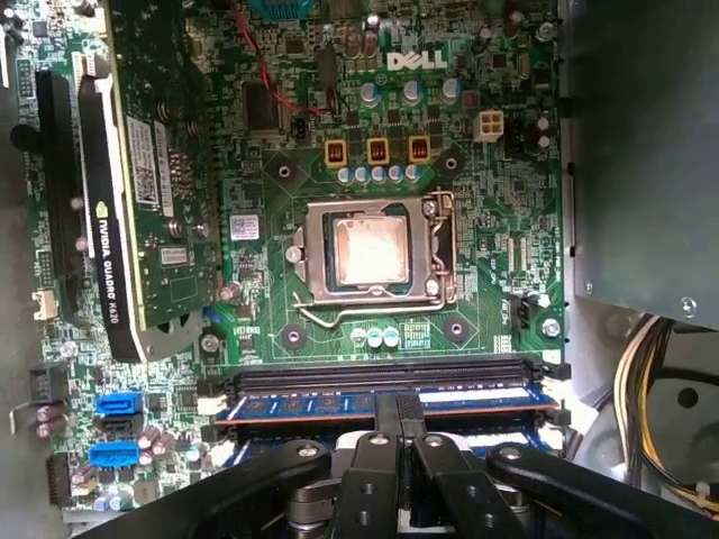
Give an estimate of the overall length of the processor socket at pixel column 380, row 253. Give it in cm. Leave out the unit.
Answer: 7
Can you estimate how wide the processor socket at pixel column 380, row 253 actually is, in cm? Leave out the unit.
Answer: 5
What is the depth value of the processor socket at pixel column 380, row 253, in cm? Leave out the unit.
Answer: 20
